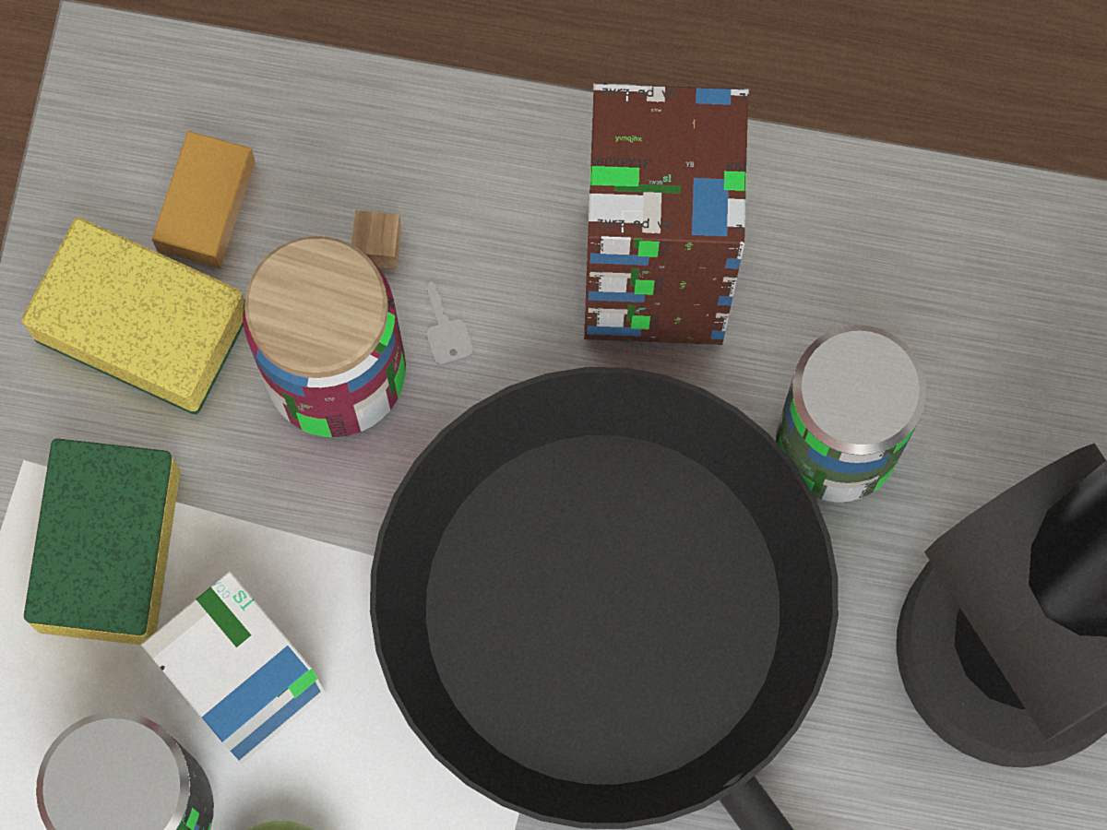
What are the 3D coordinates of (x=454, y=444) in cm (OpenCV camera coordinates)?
(-5.2, 1.6, 149.5)

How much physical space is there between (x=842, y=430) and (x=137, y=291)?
1.251 feet

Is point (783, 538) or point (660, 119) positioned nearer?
point (660, 119)

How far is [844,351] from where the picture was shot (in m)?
1.42

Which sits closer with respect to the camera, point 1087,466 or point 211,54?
point 1087,466

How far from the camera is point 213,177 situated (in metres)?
1.54

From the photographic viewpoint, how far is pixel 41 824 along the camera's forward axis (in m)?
1.49

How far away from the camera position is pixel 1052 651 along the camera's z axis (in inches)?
51.20

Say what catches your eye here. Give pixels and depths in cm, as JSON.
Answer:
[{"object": "cube", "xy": [378, 237], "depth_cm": 153.5}, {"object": "can", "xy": [851, 410], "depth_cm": 141.1}]

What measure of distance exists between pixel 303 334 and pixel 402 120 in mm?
211

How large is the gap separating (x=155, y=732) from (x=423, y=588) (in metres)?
0.18

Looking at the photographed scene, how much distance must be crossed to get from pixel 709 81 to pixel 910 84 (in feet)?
0.57

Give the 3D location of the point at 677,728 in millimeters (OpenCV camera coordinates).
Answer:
(64, 163, 1492)

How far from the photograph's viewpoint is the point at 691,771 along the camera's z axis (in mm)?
1478

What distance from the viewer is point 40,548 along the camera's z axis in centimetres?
147.8

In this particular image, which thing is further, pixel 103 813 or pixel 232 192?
pixel 232 192

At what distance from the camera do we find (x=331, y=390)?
56.34 inches

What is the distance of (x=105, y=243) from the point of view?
4.976 feet
